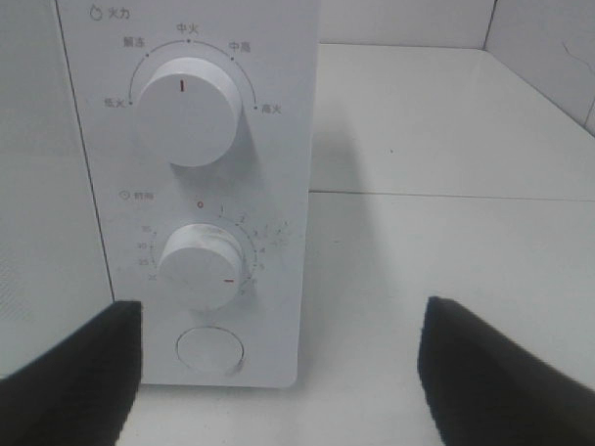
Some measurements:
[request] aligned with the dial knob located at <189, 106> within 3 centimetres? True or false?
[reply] False.
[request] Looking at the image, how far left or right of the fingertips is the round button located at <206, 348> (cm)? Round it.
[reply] Left 4 centimetres.
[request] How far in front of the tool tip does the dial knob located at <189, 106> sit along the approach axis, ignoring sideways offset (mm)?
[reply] 73 millimetres.
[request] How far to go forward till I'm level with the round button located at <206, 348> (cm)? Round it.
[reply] 11 centimetres.
